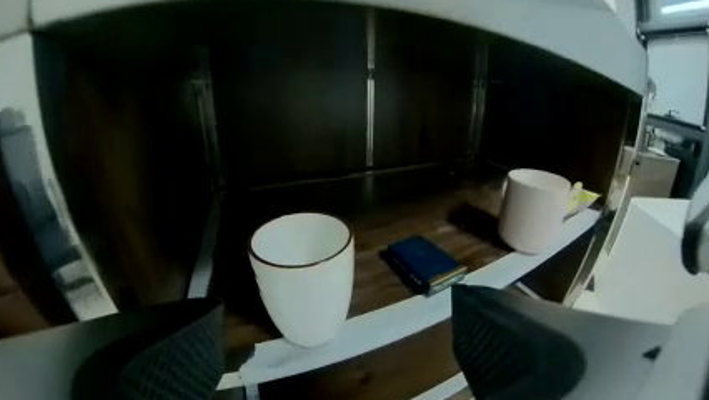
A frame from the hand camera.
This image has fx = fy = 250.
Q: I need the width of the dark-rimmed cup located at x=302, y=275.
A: 0.071 metres or so.
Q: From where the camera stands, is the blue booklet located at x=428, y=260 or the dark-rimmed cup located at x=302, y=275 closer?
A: That's the dark-rimmed cup.
